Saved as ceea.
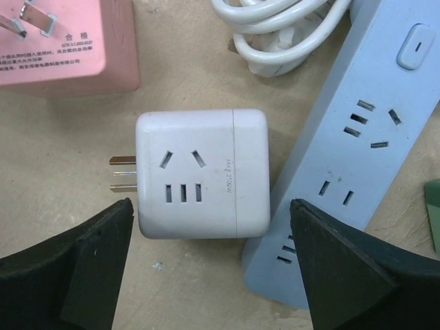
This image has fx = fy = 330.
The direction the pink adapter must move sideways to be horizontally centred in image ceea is right.
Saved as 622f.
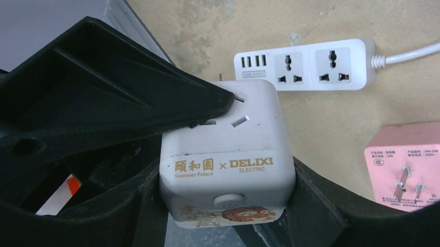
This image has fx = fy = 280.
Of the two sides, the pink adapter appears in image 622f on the right.
